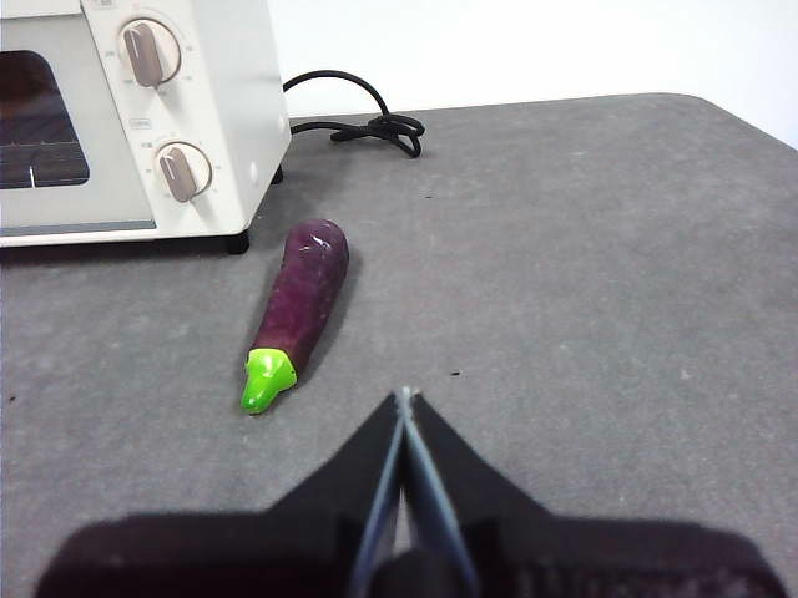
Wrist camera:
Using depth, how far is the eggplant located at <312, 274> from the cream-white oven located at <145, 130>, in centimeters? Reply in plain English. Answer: Measured in 3D, the distance from the eggplant located at <312, 274> to the cream-white oven located at <145, 130> is 14.6 cm.
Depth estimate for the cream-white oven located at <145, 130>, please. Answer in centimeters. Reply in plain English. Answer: The z-distance from the camera to the cream-white oven located at <145, 130> is 36.4 cm.
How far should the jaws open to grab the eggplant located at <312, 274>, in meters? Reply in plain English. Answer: Side to side, the width of the eggplant located at <312, 274> is about 0.035 m.
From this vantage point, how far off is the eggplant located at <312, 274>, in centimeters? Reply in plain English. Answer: Looking through the camera, the eggplant located at <312, 274> is about 34.5 cm away.
